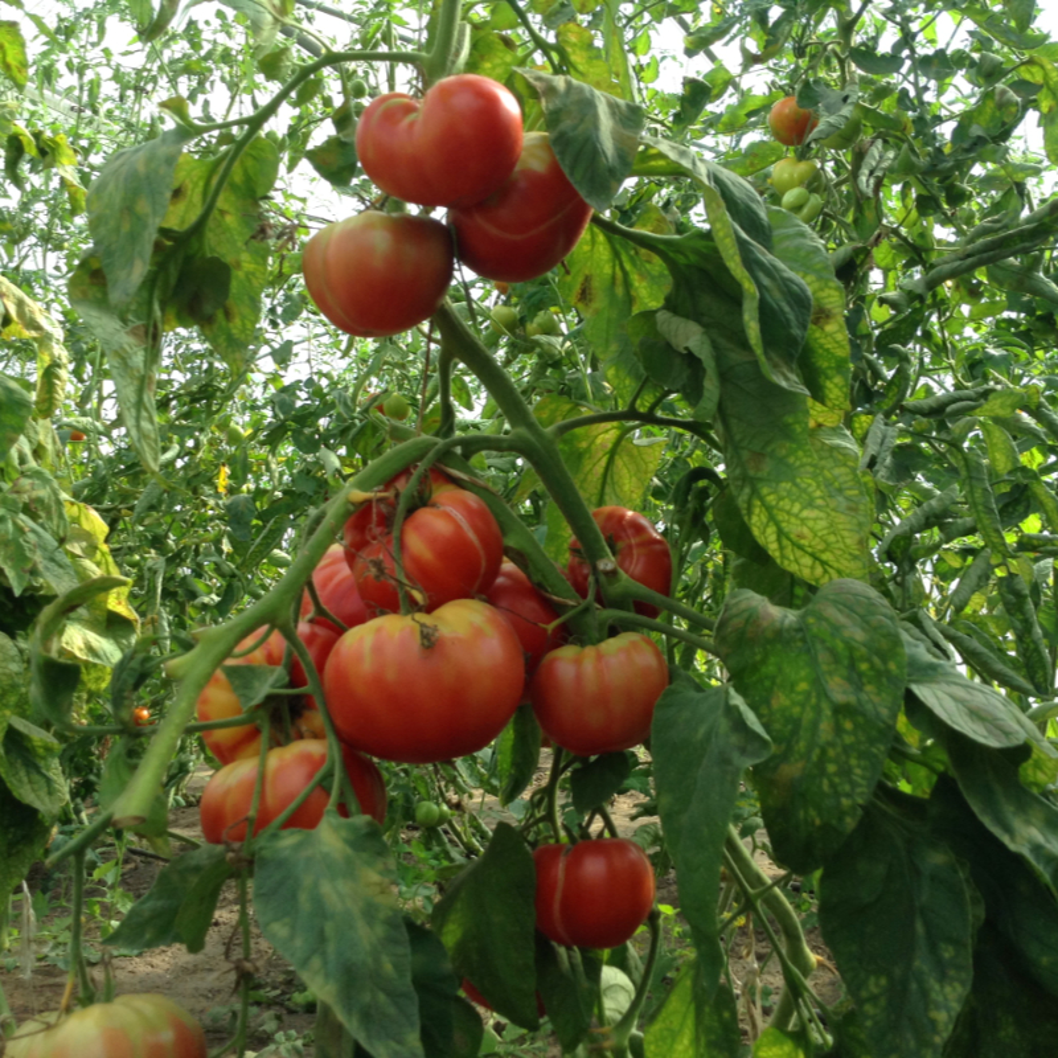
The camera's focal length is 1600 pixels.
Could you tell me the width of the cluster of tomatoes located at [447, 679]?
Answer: 22.3 cm
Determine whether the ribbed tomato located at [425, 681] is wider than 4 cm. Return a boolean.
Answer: true
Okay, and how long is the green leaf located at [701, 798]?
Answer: 13.6 cm
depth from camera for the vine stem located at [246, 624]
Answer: 73.1 cm
